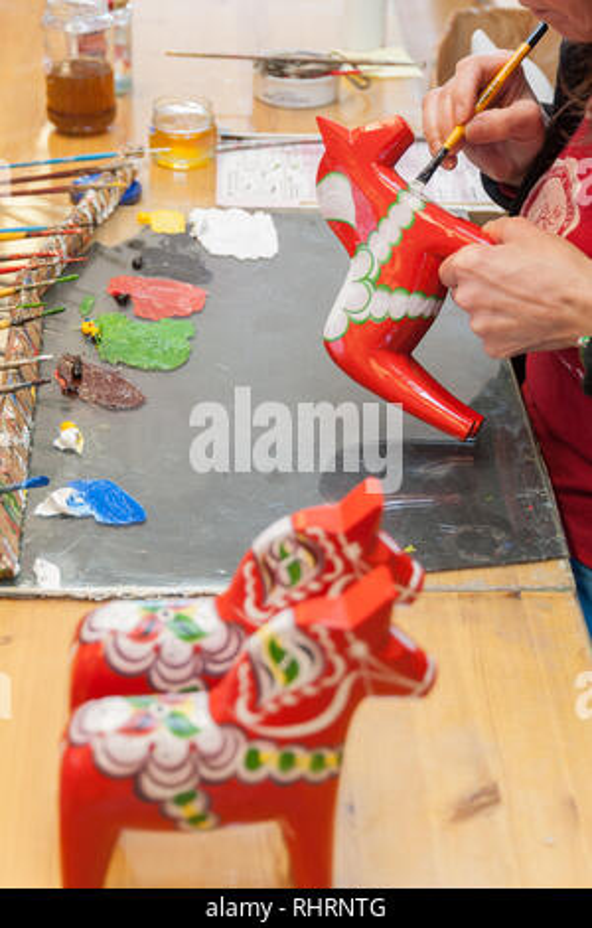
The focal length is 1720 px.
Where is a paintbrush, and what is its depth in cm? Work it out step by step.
Location: (295, 58)
Edge pixels: (166, 54), (417, 66)
Apparent size = sqrt((417 - 166)^2 + (66 - 54)^2) = 251 px
Actual size ≈ 23.8 cm
Depth = focal length * actual size / apparent size = 1720 * 23.8 / 251 = 163.1 cm
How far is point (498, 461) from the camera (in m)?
1.20
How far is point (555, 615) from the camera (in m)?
1.10
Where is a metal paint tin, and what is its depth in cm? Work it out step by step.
Location: (295, 81)
Edge pixels: (255, 79), (338, 83)
Apparent size = sqrt((338 - 255)^2 + (83 - 79)^2) = 83 px
Actual size ≈ 7.8 cm
Depth = focal length * actual size / apparent size = 1720 * 7.8 / 83 = 161.6 cm
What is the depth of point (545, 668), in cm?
107.8
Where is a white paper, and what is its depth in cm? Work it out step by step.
Location: (300, 178)
Edge pixels: (218, 176), (482, 184)
Apparent size = sqrt((482 - 218)^2 + (184 - 176)^2) = 264 px
Actual size ≈ 22.9 cm
Depth = focal length * actual size / apparent size = 1720 * 22.9 / 264 = 149.2 cm
